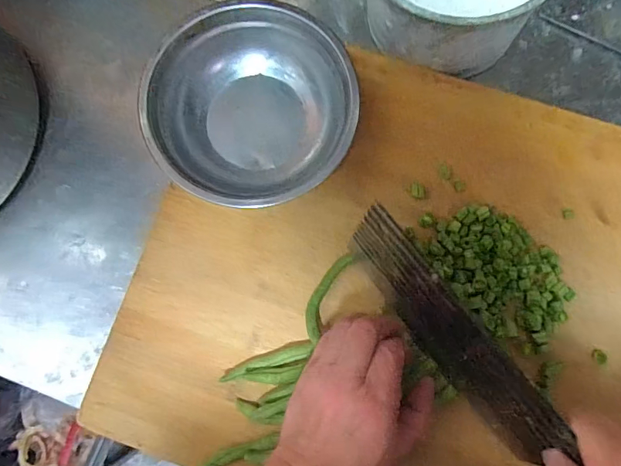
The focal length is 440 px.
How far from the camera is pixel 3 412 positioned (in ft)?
2.653

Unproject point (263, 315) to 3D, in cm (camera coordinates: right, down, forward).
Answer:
(-3.7, 6.6, 34.9)

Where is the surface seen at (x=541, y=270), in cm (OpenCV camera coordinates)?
(17.9, 3.0, 33.3)

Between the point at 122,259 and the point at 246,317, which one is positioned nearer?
the point at 246,317

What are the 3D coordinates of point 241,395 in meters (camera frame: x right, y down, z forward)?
(-0.053, 0.126, 0.337)

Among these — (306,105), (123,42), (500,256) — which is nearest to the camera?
(500,256)

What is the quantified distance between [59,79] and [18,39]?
0.040 metres

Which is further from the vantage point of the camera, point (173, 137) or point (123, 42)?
point (123, 42)

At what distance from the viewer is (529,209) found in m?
0.349

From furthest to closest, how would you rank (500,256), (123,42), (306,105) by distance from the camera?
(123,42)
(306,105)
(500,256)

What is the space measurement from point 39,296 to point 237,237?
7.12 inches

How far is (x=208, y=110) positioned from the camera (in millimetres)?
372

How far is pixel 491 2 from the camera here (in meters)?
0.364

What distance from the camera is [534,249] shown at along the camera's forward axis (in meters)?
0.339

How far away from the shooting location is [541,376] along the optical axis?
31.6cm

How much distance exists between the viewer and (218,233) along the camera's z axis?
0.359m

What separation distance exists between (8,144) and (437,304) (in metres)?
0.374

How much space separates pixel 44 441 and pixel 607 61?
3.442ft

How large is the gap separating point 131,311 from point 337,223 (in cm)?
17.9

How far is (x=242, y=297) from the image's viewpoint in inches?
13.80

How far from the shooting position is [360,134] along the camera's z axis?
370mm

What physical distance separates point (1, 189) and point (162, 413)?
0.230 meters
